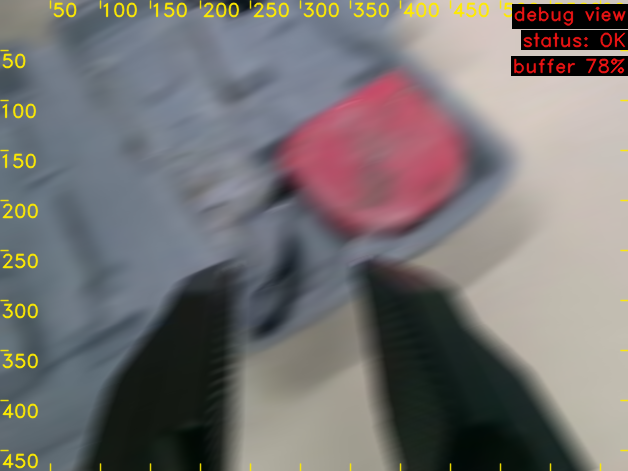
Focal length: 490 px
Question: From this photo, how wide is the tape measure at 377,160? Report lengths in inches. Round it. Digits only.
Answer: 2

